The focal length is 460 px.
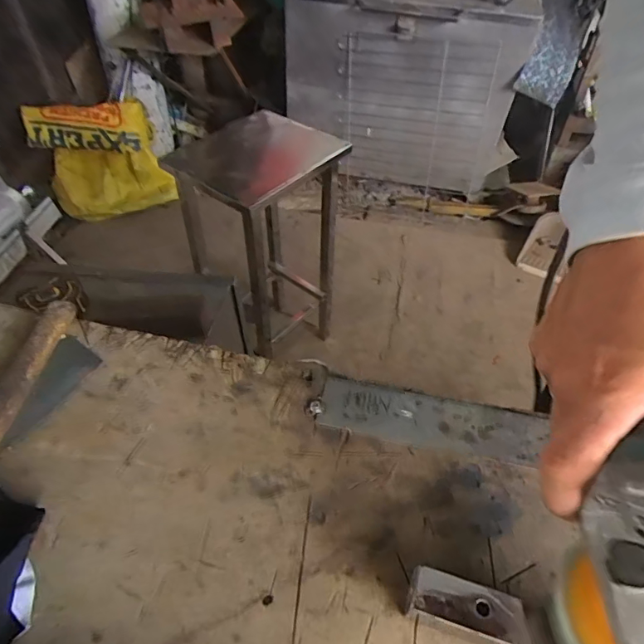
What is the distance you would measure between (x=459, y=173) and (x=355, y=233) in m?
0.474

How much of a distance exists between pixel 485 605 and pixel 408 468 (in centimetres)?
9.9

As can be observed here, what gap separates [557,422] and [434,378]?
3.650 feet

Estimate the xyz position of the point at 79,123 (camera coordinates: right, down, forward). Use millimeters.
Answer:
(-747, -612, 1423)

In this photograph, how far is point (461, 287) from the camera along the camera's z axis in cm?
151.6

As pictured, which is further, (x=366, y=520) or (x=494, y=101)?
(x=494, y=101)

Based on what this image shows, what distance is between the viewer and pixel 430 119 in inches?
61.21

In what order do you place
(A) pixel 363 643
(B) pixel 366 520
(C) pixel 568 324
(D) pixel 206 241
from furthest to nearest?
(D) pixel 206 241 > (B) pixel 366 520 > (A) pixel 363 643 > (C) pixel 568 324

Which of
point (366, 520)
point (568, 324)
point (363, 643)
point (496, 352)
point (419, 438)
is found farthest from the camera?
point (496, 352)

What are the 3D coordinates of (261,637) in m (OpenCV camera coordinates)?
(-0.036, 0.186, 0.273)

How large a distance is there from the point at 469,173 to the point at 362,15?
70.4 centimetres

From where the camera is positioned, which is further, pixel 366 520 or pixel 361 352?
pixel 361 352

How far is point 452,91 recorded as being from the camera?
1476mm

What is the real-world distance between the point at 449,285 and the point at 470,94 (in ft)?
2.009

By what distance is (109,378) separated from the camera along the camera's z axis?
0.383m

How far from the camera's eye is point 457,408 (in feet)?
1.222

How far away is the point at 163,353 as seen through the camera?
0.398 meters

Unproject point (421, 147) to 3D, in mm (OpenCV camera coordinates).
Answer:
(341, -601, 1589)

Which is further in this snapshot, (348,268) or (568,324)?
(348,268)

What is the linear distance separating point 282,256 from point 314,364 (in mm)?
501

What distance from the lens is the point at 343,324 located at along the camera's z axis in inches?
55.21

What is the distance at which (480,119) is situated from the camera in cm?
153.6

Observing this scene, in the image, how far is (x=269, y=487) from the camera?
0.331m
